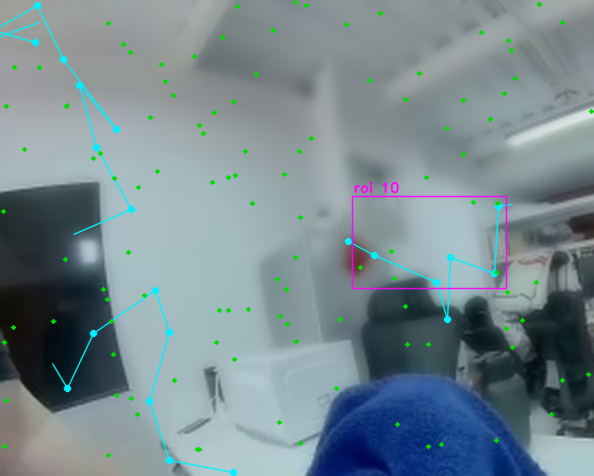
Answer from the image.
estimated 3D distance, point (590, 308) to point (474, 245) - 4.8 ft
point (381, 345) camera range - 4.7 ft
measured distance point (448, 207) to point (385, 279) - 6.0 ft
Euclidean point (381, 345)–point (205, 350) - 3.0 ft
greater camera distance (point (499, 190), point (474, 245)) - Point (499, 190)
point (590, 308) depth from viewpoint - 6.3 ft
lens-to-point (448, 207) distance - 10.3 ft
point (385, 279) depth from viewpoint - 5.6 ft
